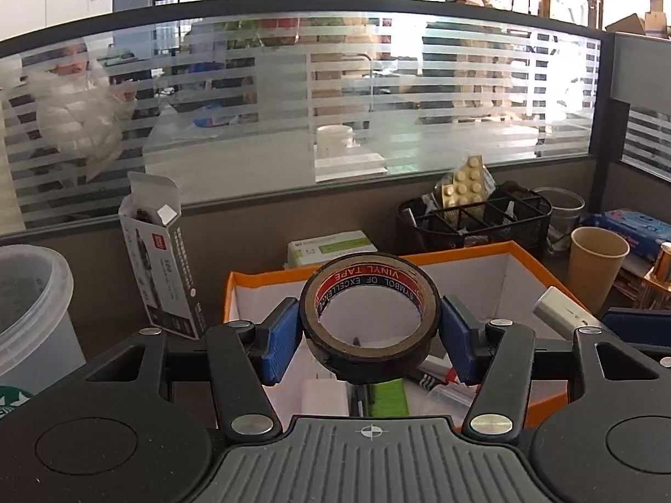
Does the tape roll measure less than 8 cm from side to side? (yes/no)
yes
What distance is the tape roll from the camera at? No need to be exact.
approx. 13 cm
